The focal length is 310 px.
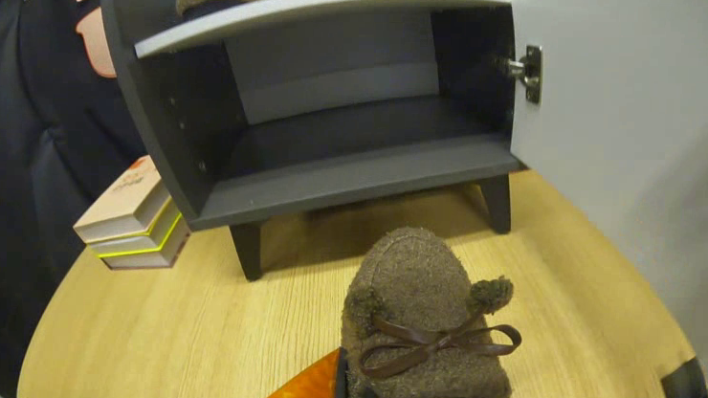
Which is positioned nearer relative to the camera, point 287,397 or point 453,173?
point 287,397

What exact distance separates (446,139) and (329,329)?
256 mm

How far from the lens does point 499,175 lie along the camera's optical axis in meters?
0.304

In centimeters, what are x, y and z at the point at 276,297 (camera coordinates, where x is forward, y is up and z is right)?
(32.0, -12.2, -8.5)

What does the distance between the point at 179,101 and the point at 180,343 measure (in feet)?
0.965

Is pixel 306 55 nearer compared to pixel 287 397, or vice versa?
pixel 287 397

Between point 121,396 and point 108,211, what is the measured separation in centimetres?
29.3

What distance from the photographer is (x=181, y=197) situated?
0.252 m

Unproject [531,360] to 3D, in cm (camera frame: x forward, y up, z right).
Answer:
(19.9, -15.1, 15.1)

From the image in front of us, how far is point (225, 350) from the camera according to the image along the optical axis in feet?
0.858

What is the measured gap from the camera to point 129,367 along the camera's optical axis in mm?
242

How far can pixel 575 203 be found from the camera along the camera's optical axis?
19.7 centimetres

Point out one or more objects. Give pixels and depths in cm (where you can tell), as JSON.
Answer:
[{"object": "white door", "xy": [651, 127]}, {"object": "dark grey shoe cabinet", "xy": [343, 165], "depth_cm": 30.8}, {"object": "light wooden table", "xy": [163, 347], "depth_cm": 26.8}, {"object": "ribbon bow", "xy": [424, 339]}]

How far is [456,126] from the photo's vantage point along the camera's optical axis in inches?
14.01

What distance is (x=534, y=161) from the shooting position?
0.242 metres

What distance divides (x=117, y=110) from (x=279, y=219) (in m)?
0.665

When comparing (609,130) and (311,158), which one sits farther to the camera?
(311,158)

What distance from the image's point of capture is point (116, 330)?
29.6 centimetres
